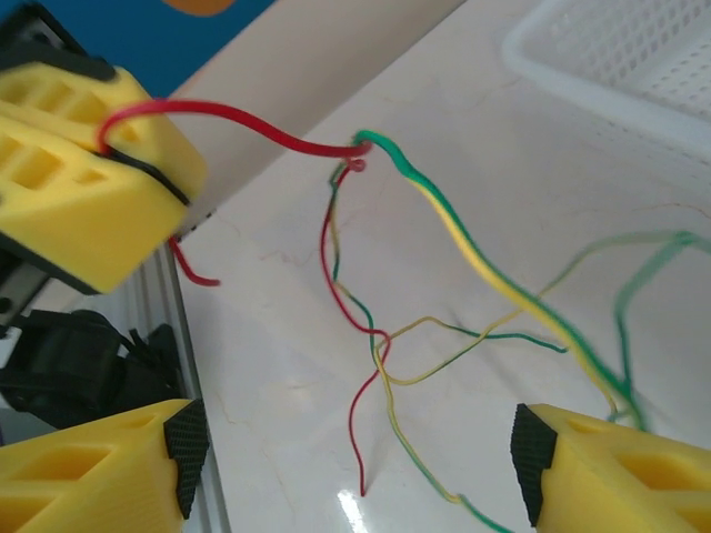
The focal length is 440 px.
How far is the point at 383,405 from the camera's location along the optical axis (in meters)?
0.329

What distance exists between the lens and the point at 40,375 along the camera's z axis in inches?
12.99

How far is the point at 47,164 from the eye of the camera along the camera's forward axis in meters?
0.103

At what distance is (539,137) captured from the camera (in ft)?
1.280

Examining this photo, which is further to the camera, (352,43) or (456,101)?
(352,43)

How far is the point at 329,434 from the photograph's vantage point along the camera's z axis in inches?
13.35

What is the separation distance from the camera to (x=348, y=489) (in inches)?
12.15

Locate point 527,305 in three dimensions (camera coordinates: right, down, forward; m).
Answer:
(0.122, 0.028, 0.306)

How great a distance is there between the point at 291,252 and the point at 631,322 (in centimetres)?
32.2

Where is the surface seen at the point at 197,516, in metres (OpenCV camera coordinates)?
(-0.128, 0.206, 0.356)

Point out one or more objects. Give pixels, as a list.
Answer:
- yellow-green cable [461, 228]
- crossed strands [380, 339]

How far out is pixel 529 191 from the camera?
36.5 cm

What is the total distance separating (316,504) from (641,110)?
324mm

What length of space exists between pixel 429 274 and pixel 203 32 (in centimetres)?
42.3

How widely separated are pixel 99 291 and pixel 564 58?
353 mm

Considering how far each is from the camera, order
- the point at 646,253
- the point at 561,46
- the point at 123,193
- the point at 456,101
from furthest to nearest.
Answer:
the point at 456,101 > the point at 561,46 > the point at 646,253 > the point at 123,193

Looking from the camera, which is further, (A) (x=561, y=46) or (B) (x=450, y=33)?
(B) (x=450, y=33)

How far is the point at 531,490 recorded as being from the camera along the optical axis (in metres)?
0.086
